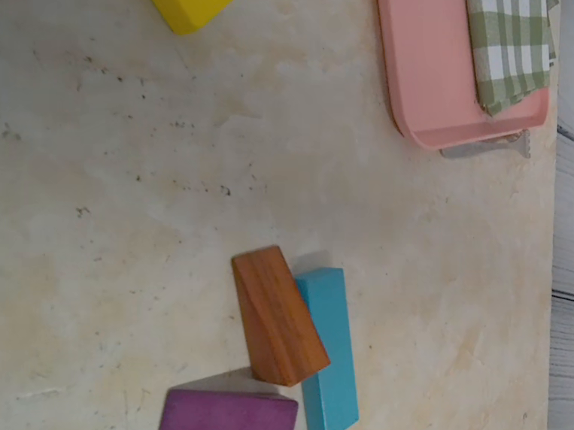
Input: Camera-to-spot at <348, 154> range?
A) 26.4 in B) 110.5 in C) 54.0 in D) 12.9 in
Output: D) 12.9 in
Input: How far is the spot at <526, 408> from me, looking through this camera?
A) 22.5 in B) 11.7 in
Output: A) 22.5 in
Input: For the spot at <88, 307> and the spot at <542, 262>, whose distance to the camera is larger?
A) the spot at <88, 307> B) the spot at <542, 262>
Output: B) the spot at <542, 262>
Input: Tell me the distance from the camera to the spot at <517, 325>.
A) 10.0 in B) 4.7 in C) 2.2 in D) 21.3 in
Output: D) 21.3 in
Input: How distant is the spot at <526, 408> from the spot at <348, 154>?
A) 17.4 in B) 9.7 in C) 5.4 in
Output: A) 17.4 in
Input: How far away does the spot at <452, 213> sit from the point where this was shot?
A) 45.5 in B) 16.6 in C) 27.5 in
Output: B) 16.6 in
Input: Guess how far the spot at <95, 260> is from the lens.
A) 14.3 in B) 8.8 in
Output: B) 8.8 in
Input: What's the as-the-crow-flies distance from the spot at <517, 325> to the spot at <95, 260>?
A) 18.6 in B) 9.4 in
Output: A) 18.6 in
